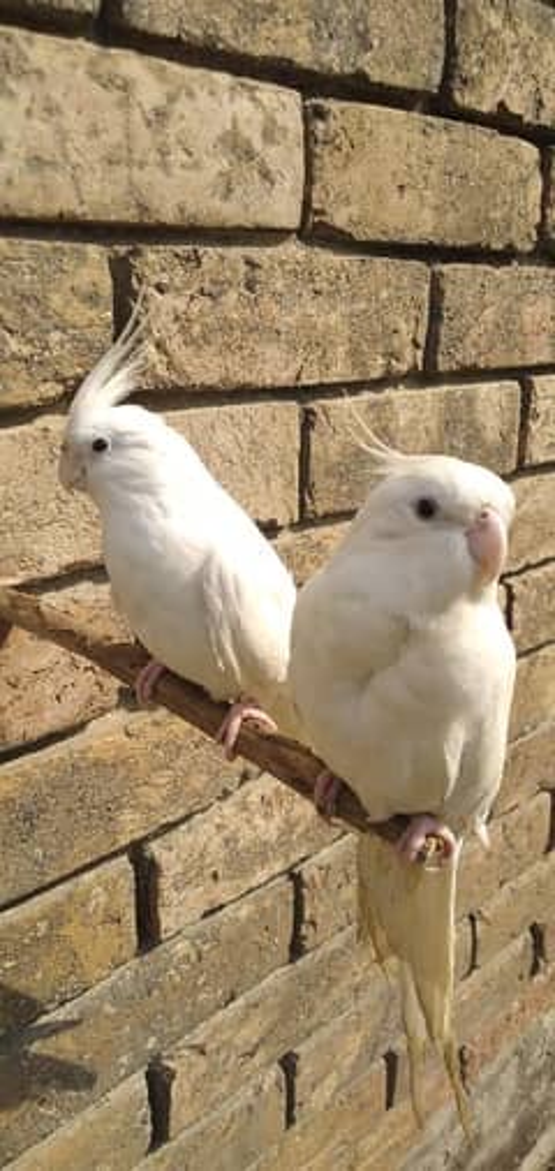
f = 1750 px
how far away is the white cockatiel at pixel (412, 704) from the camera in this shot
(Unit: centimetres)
I'd estimate 77.4cm.
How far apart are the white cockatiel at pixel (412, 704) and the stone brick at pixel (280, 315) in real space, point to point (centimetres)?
About 40.8cm apart.
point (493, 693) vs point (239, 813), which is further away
Point (239, 813) is further.
